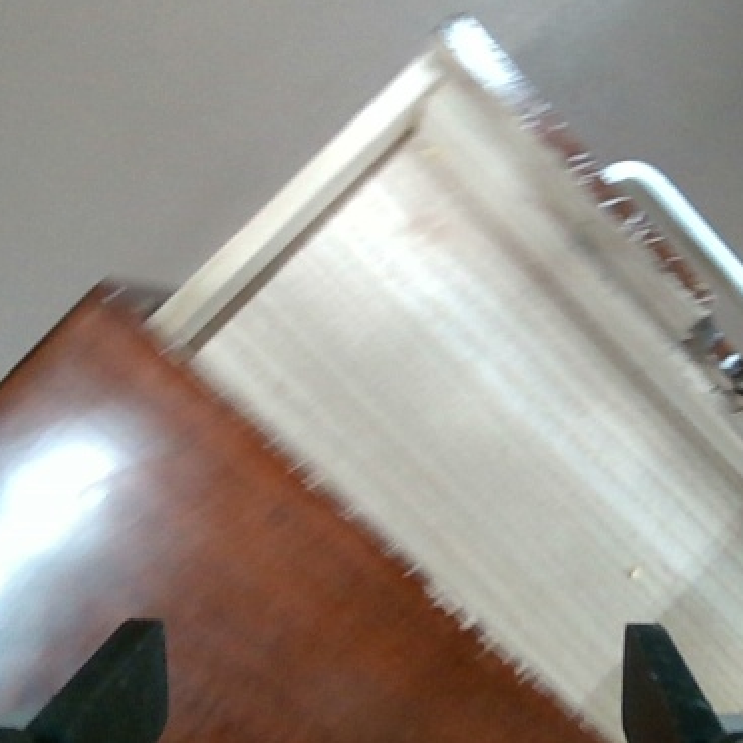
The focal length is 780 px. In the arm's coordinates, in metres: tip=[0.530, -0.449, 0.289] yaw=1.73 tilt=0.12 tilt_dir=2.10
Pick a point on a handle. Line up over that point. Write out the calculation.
Handle: at (647, 185)
Going straight down, the gripper lands at: (379, 551)
Gap right in the picture ≈ 0.168 m
Gap up in the picture ≈ 0.155 m
Picture right, in the arm's axes = (cos(yaw), sin(yaw)) = (cos(1.73), sin(1.73)) = (-0.159, 0.987)
Picture up, in the arm's axes = (-sin(yaw), cos(yaw)) = (-0.987, -0.159)
Move = gap right · picture right + gap up · picture up = 0.168 · (-0.159, 0.987) + 0.155 · (-0.987, -0.159) = (-0.180, 0.141) m
Target = tip + move = (0.530, -0.449) + (-0.180, 0.141) = (0.350, -0.308) m
Length of the move = √((-0.180)² + 0.141²) = 0.229 m
Lined up before the move (within 0.02 m)? 0.229 ≥ 0.02, so no
